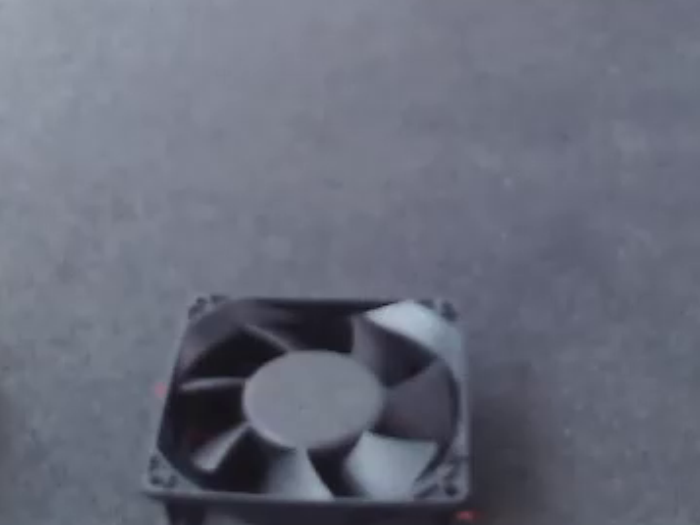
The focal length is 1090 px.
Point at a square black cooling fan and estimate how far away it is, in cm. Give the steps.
Position in the image: (314, 429)
Opposite edges: (158, 428), (468, 434)
Size in the image = √((468 − 158)² + (434 − 428)²) = 310 px
Real size ≈ 9.2 cm
Depth = focal length × real size ÷ size in the image = 1090 × 9.2 ÷ 310 = 32.3 cm
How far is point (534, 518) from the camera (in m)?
0.313
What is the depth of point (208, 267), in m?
0.433
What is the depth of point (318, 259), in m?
0.435
